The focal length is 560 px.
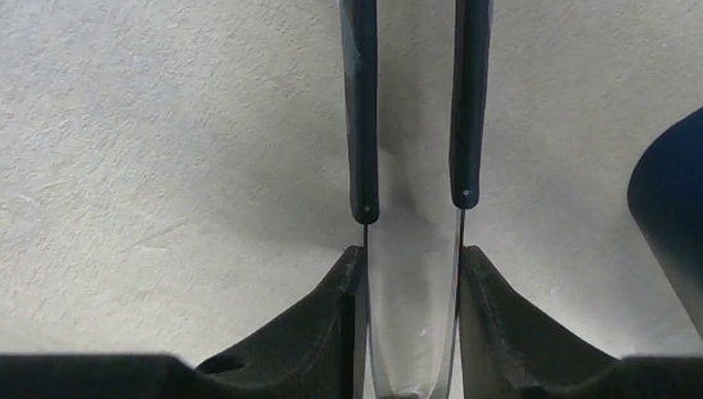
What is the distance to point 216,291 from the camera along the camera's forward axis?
0.531 ft

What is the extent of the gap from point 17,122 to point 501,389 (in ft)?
0.39

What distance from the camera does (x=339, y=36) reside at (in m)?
0.12

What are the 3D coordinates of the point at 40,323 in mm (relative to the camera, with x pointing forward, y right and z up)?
(163, -84, -34)

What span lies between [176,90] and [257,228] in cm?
4.1

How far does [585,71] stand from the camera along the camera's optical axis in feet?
0.44

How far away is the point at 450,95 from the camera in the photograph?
0.13 meters

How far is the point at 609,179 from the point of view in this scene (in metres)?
0.15

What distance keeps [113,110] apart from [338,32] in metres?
0.05

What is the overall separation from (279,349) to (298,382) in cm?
2.0

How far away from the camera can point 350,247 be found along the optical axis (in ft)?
0.47

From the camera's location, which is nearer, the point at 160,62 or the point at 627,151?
the point at 160,62

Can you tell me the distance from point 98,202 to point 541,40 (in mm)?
113

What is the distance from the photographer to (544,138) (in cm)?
14.3

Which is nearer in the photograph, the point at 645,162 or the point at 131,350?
the point at 645,162

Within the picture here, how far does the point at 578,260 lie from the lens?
0.17 meters

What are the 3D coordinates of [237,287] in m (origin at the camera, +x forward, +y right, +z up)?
(0.162, -0.032, -0.025)

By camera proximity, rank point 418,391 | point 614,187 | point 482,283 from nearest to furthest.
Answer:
1. point 482,283
2. point 614,187
3. point 418,391

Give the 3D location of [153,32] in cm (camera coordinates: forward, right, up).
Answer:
(12.1, -4.1, 3.5)

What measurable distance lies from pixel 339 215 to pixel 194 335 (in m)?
0.06

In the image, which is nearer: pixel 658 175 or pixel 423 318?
pixel 658 175

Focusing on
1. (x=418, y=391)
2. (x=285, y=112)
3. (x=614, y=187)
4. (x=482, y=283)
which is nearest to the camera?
(x=482, y=283)

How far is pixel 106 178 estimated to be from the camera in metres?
0.14
